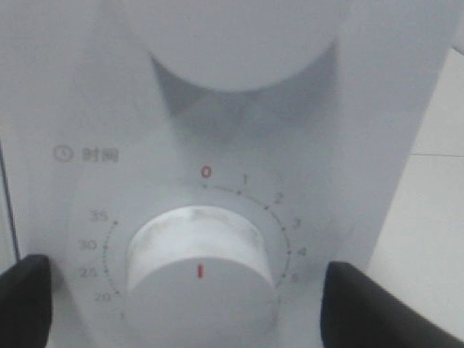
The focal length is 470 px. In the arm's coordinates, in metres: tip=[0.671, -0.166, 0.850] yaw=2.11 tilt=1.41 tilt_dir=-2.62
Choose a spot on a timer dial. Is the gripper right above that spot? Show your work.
Timer dial: pixel (201, 271)
Spot straight below the gripper: (211, 327)
Error right in the picture ≈ -0.005 m
Error up in the picture ≈ -0.004 m
Picture right, in the arm's axes = (cos(yaw), sin(yaw)) = (cos(2.11), sin(2.11)) = (-0.513, 0.858)
Picture up, in the arm's axes = (-sin(yaw), cos(yaw)) = (-0.858, -0.513)
Move = error right · picture right + error up · picture up = -0.005 · (-0.513, 0.858) + (-0.004) · (-0.858, -0.513) = (0.006, -0.002) m
New position = tip + move = (0.671, -0.166) + (0.006, -0.002) = (0.677, -0.168) m
Length of the move = √(0.006² + (-0.002)²) = 0.006 m
Lined up (within 0.02 m)? 0.006 < 0.02, so yes
